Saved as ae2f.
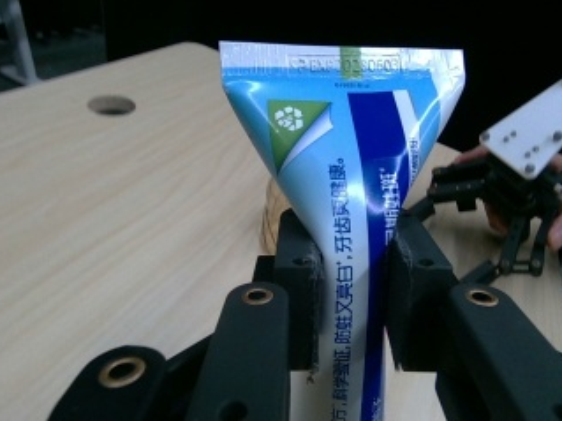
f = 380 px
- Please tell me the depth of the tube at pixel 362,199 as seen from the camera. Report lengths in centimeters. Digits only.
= 8.4
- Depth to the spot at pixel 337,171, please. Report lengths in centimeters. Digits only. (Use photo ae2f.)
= 8.4
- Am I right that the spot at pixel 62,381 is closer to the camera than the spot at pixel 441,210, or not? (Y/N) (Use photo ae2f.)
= Y
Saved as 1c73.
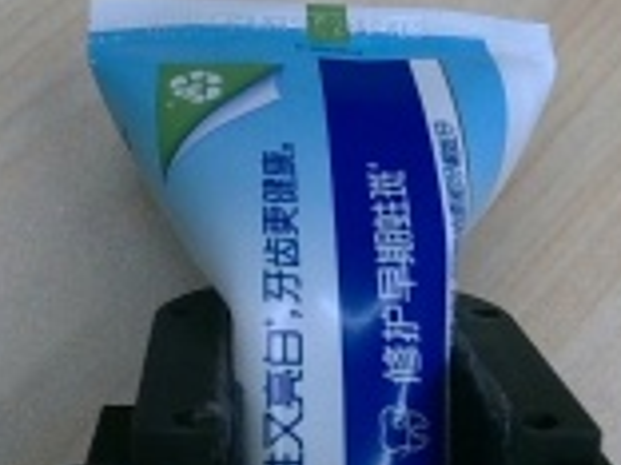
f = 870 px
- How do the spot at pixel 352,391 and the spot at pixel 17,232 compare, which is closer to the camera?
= spot at pixel 352,391
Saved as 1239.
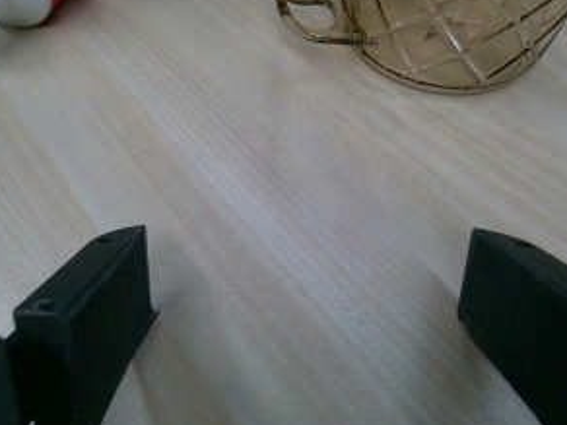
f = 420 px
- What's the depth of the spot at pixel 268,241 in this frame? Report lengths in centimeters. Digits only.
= 11.5
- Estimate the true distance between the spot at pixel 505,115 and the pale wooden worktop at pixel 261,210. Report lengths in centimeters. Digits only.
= 8.8
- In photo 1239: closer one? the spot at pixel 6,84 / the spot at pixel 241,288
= spot at pixel 241,288
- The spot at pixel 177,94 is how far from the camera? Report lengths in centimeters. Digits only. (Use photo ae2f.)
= 49.5
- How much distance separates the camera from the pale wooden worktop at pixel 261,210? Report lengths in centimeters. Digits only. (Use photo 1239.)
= 12.0
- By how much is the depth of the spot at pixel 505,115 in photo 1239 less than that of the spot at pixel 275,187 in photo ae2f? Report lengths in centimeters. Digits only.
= 14.2
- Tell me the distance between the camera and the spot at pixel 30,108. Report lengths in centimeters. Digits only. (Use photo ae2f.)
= 41.3
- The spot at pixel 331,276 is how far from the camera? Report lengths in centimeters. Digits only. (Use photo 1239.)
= 11.1
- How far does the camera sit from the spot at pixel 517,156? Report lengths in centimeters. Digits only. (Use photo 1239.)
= 13.3
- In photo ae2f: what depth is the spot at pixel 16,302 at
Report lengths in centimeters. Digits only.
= 25.3
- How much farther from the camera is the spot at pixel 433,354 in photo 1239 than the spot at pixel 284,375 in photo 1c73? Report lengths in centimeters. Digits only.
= 2.1
